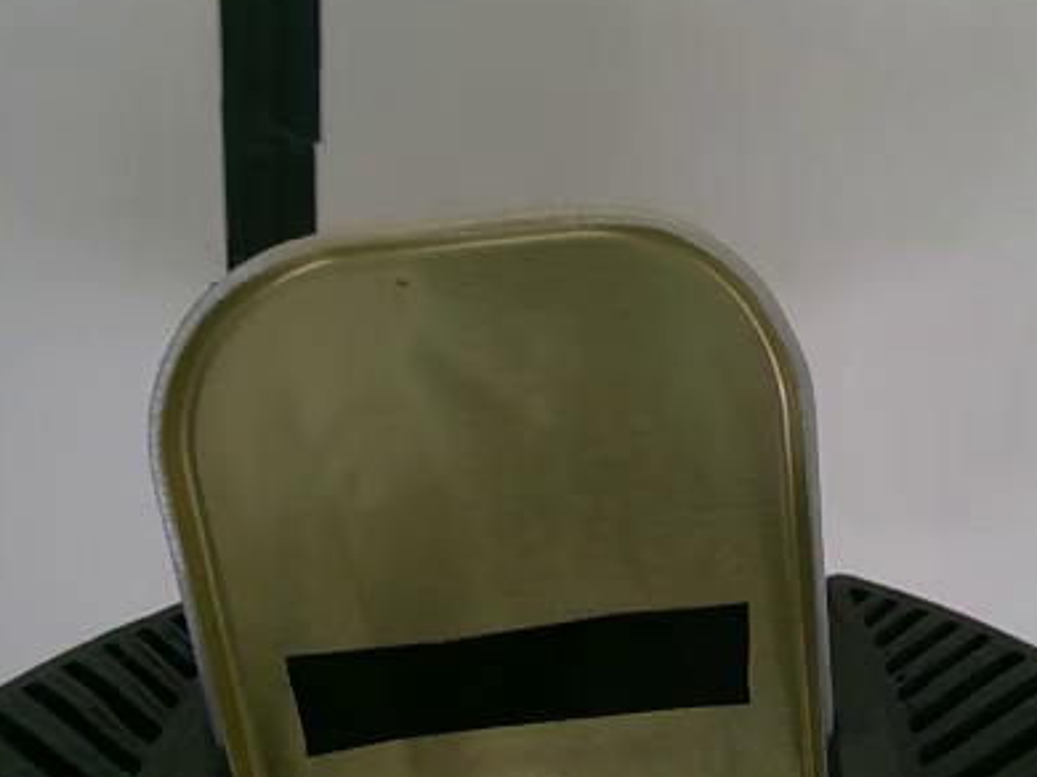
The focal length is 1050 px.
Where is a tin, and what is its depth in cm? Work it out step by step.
Pixel: (485, 472)
Opposite edges: (216, 722), (824, 685)
Apparent size = sqrt((824 - 216)^2 + (722 - 685)^2) = 609 px
True size: about 5.4 cm
Distance from the camera = focal length * true size / apparent size = 1050 * 5.4 / 609 = 9.3 cm
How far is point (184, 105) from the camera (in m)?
0.209
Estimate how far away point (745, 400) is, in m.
0.092
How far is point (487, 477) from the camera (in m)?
0.092
